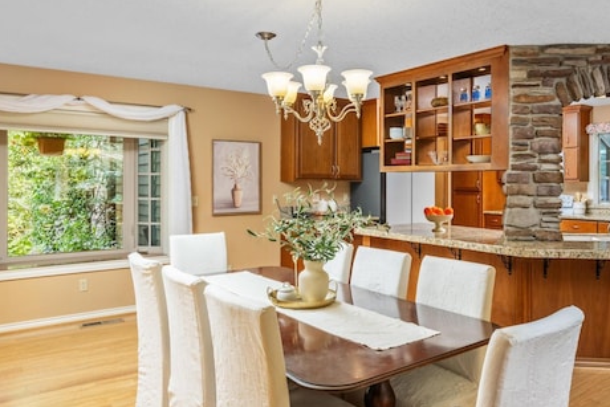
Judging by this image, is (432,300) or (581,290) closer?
(432,300)

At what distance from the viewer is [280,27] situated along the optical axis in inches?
129

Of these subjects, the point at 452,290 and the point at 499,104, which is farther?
the point at 499,104

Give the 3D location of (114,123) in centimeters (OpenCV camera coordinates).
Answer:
(-176, -74, 487)

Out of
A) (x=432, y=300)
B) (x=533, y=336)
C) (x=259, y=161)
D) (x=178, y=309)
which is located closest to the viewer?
(x=533, y=336)

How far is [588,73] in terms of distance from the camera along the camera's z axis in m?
3.52

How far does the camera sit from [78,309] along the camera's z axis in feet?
15.8

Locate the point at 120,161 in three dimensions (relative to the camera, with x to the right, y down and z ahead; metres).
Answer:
(-1.82, -0.43, 5.22)

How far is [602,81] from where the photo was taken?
11.5ft

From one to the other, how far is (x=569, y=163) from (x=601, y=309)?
12.4 feet

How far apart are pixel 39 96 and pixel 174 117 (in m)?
1.17

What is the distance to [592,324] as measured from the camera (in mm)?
3405

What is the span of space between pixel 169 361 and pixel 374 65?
2967mm

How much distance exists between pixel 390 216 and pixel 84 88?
333 cm

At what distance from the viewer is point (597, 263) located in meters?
3.34

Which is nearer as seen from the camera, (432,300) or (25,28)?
(432,300)

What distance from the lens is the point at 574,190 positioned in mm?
6792

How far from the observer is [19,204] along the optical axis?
4.77m

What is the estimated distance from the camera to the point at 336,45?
3715 millimetres

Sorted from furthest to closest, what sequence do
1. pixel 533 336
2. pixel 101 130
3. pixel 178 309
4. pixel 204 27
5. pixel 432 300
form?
1. pixel 101 130
2. pixel 204 27
3. pixel 432 300
4. pixel 178 309
5. pixel 533 336

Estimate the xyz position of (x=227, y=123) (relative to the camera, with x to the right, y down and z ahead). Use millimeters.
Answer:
(-814, -846, 5488)

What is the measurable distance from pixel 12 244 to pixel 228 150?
7.02 feet

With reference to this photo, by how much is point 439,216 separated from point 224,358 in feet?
9.10
